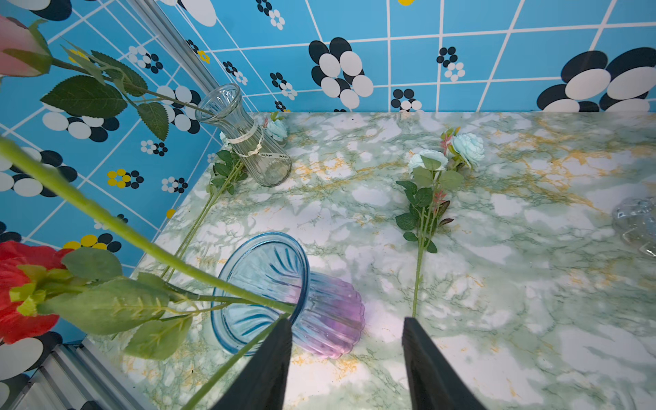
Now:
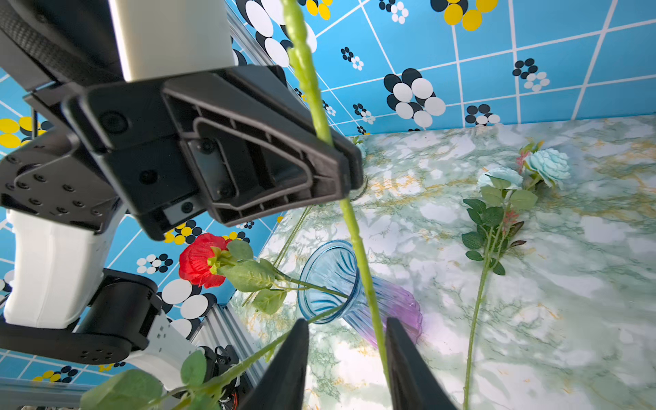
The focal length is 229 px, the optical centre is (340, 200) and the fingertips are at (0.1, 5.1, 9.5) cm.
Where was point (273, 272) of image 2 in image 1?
[166, 290]
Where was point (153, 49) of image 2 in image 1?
out of view
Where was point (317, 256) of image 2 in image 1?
[240, 256]
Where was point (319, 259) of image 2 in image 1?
[243, 260]
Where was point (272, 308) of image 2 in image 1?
[167, 348]
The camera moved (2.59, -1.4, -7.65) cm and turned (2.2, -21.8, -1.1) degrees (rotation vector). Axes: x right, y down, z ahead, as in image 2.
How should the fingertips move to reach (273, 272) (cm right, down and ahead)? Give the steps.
In image 1: (166, 290)
Lens distortion: small
With the camera's turn undone = (166, 290) rotated by (-2.2, 21.8, 1.1) degrees = (274, 281)
Parallax in y = 281 - 272 = 9 px, too small to triangulate
Depth by eye ≈ 29.9 cm
Right of the camera ≈ -8.7 cm
Down from the camera ≈ 8.7 cm
Offset = (right, down, depth) - fingertips = (-8.7, 8.7, 29.9) - (0.1, 5.1, 9.5) = (-8.8, 3.6, 20.4) cm
Is that point where the fingertips would close? no
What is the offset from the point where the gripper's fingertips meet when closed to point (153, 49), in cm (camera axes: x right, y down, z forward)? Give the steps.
In image 1: out of view, so can't triangulate
Depth by eye ≈ 10.5 cm
Right of the camera ≈ -8.6 cm
Down from the camera ≈ -6.5 cm
Offset = (right, down, depth) - fingertips = (-8.6, -6.5, 10.5) - (0.1, 5.1, 9.5) = (-8.7, -11.6, 1.0) cm
Is that point where the fingertips would close? no
